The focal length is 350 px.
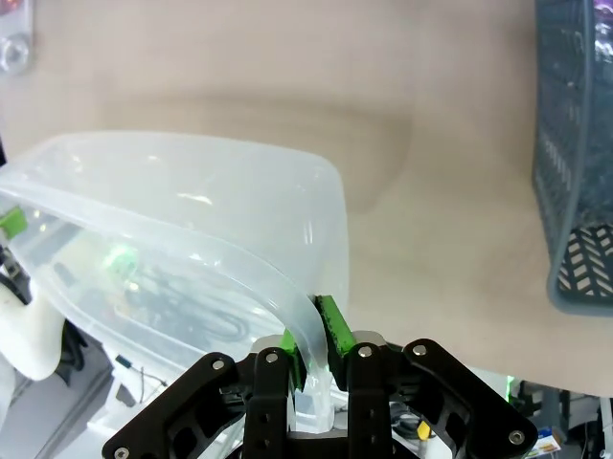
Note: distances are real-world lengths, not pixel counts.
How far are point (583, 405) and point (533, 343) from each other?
1.890 meters

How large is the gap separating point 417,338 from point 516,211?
19.3cm

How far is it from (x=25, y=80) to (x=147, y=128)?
306mm

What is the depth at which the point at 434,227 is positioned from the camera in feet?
0.979

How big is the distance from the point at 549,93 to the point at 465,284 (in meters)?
0.202

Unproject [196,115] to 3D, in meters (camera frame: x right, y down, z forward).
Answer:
(-0.109, -0.120, 0.320)

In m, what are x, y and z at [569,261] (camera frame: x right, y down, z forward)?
(0.170, 0.016, 0.181)

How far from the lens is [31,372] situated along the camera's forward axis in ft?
1.497

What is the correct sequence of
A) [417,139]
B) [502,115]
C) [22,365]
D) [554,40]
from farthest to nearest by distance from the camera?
[22,365] > [417,139] > [502,115] > [554,40]

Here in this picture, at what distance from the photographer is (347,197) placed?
315 millimetres

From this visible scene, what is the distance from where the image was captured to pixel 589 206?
0.734 ft

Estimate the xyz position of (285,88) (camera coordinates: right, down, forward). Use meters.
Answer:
(-0.018, -0.125, 0.276)

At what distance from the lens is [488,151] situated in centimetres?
24.3

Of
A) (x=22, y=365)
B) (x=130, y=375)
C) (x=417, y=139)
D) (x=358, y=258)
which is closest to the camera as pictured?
(x=417, y=139)

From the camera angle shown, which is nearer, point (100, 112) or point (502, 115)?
point (502, 115)

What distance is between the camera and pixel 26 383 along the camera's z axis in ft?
8.078

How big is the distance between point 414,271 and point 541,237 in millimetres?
129

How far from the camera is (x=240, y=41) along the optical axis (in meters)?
0.264

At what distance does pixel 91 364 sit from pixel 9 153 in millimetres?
3023

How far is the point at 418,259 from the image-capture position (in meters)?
0.324

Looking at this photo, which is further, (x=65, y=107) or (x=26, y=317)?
(x=26, y=317)

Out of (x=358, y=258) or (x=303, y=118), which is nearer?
(x=303, y=118)

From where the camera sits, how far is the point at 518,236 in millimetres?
271
